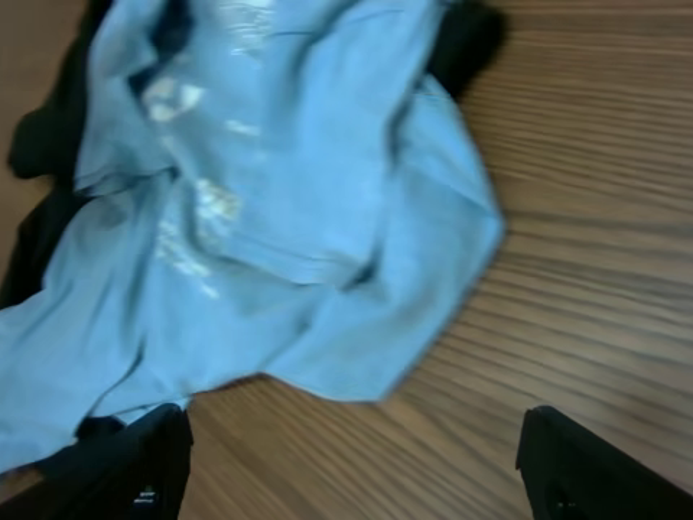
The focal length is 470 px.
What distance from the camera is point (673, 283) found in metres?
0.184

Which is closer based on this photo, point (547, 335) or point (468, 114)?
point (547, 335)

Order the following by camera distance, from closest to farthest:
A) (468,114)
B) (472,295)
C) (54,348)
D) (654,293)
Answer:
(654,293)
(472,295)
(468,114)
(54,348)

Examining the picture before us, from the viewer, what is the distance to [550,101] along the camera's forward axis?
0.233 metres

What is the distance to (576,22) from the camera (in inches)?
9.34

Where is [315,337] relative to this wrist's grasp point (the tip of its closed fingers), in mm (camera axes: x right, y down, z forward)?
(-16, 3, 133)

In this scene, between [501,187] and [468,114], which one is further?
[468,114]

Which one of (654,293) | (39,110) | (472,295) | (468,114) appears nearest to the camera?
(654,293)

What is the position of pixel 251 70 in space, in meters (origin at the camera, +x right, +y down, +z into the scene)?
(-0.065, -0.131, 0.322)

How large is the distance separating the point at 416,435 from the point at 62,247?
0.310 meters

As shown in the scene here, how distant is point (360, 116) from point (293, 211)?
0.064m

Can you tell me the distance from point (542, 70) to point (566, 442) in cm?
22.0

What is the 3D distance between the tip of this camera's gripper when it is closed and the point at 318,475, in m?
0.166

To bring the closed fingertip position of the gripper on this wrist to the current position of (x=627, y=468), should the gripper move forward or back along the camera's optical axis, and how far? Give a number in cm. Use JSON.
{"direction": "back", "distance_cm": 3.0}

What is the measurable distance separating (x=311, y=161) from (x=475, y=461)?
0.574ft

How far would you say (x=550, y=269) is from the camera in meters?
0.210

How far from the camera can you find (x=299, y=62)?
0.269 meters

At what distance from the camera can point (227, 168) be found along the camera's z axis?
0.985 ft

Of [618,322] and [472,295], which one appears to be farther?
[472,295]

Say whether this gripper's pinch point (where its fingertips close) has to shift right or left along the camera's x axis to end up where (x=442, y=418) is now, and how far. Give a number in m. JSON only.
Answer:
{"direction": "right", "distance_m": 0.043}

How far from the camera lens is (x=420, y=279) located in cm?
21.6

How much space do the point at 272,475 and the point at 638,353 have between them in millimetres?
191

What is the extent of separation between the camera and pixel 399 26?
0.789 ft

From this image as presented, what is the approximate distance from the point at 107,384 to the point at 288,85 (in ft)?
0.738

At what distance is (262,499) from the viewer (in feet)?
0.837

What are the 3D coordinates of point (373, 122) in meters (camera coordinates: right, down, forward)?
(0.014, -0.069, 0.235)

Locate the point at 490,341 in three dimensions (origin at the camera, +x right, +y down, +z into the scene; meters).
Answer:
(0.067, 0.038, 0.215)
